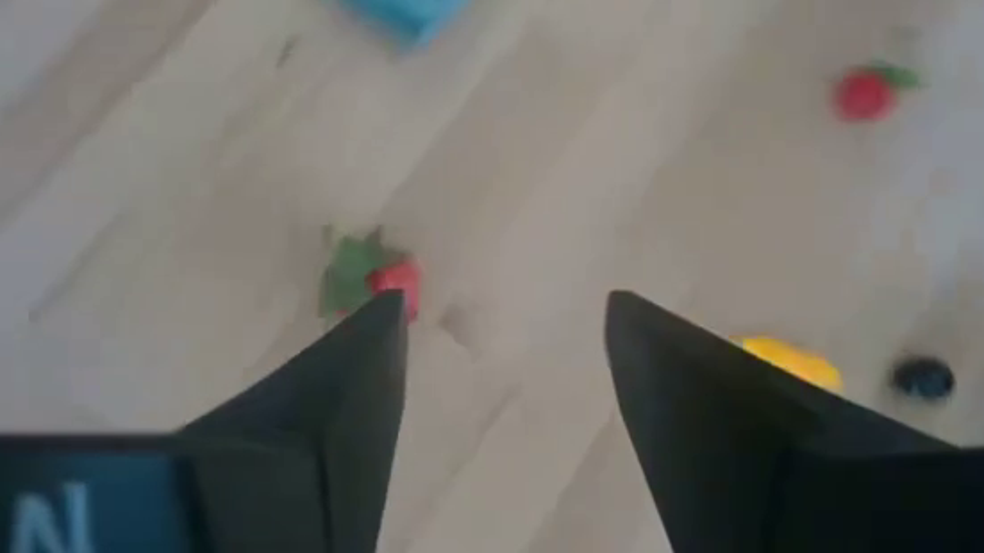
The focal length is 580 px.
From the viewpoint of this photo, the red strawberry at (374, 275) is 22.3 centimetres away.
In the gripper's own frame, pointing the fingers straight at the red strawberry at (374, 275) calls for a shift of 3.7 centimetres to the left and 3.8 centimetres down.
